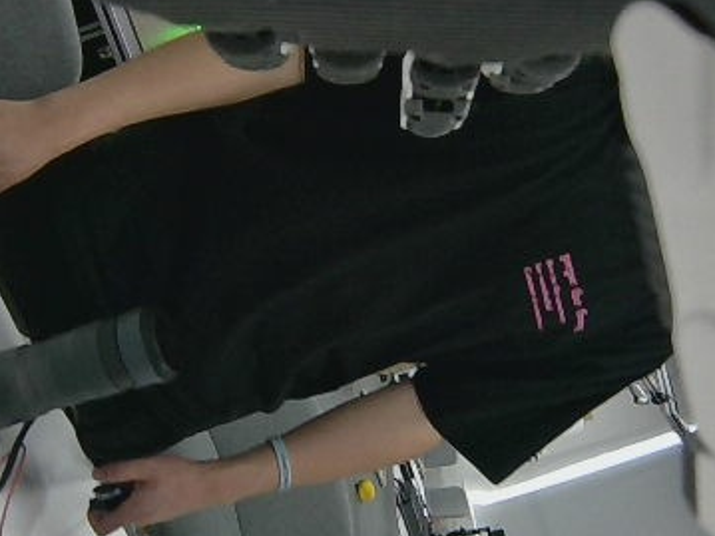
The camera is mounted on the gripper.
Question: Okay, pixel [604, 311] versus pixel [156, 6]: which one's closer to the camera? Reply in plain English.
Answer: Measured from the camera, the closer of pixel [604, 311] and pixel [156, 6] is pixel [156, 6].

Question: Okay, the person at [307, 264] versus pixel [100, 345]: which one's closer to the camera? Reply in plain English.
Answer: Measured from the camera, the closer of the person at [307, 264] and pixel [100, 345] is pixel [100, 345].

Question: Distance, the person at [307, 264] to pixel [100, 345]? Reply in plain English.
Answer: The person at [307, 264] and pixel [100, 345] are 29.3 cm apart.

Question: Pixel [202, 84]: less than 200 cm from camera? Write 1 for yes and 0 for no.
Answer: 1

